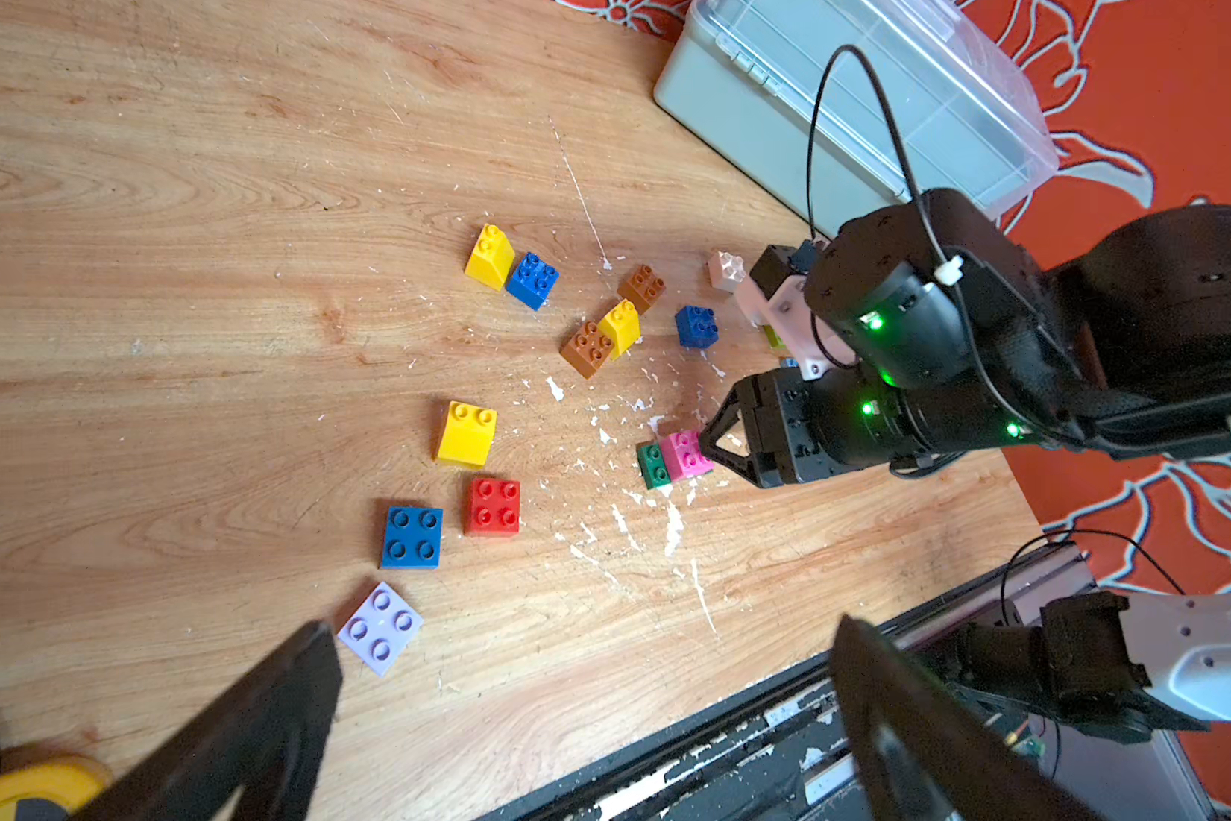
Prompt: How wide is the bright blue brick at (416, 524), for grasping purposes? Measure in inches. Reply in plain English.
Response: Around 1.2 in, I'd say.

